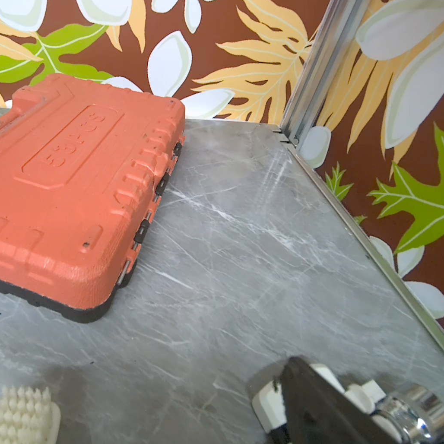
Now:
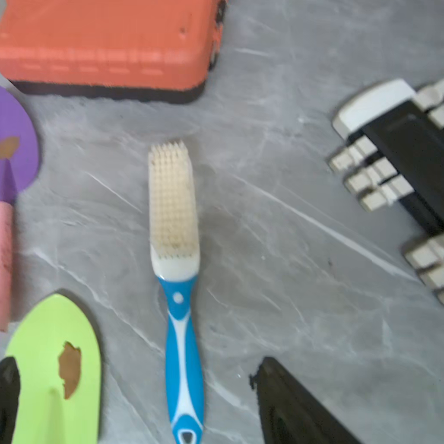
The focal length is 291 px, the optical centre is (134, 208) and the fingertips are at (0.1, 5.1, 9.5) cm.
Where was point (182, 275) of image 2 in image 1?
out of view
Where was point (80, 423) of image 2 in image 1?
out of view
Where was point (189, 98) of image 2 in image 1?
[86, 318]
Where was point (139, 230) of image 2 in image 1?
out of view
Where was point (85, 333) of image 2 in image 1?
out of view
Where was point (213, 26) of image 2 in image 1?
[129, 245]
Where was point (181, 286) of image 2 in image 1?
out of view
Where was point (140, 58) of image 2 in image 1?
[28, 260]
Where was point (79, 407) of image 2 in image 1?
out of view
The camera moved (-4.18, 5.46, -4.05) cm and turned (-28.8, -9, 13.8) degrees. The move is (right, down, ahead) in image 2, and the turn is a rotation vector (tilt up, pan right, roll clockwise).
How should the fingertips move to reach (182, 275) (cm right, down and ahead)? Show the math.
In image 1: out of view, so can't triangulate
Depth by eye ≈ 20.2 cm
Right of the camera ≈ 3.3 cm
Down from the camera ≈ 4.4 cm
Offset = (right, down, depth) − fingertips = (3.3, 4.4, 20.2) − (0.1, 5.1, 9.5) = (3.2, -0.7, 10.7) cm
Would the fingertips close on that exact spot? no
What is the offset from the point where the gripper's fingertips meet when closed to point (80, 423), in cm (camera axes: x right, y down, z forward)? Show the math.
In image 1: out of view, so can't triangulate
Depth by eye ≈ 19.4 cm
Right of the camera ≈ -3.6 cm
Down from the camera ≈ 13.4 cm
Offset = (right, down, depth) − fingertips = (-3.6, 13.4, 19.4) − (0.1, 5.1, 9.5) = (-3.7, 8.3, 9.9) cm
Would the fingertips close on that exact spot? no
